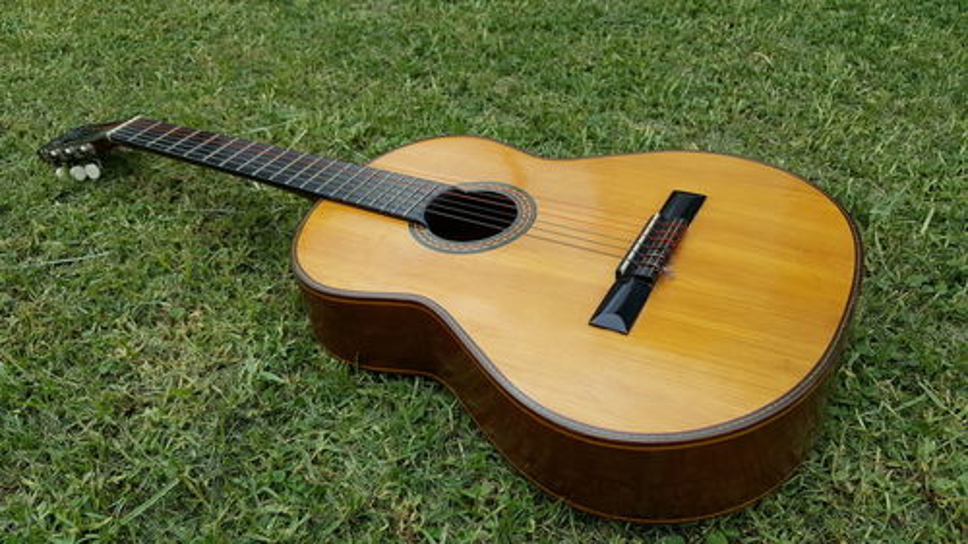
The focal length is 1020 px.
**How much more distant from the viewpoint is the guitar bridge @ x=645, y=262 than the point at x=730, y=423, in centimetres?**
14.1 centimeters.

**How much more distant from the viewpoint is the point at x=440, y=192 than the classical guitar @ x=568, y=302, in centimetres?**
18.2 centimeters.

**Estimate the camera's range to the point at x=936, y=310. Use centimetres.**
112.4 centimeters.

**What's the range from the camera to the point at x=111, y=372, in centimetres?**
110.4 centimeters.

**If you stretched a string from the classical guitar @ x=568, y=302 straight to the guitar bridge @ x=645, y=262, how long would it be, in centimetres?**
8.9 centimeters.

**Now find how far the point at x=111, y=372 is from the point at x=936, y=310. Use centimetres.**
90.3 centimeters.

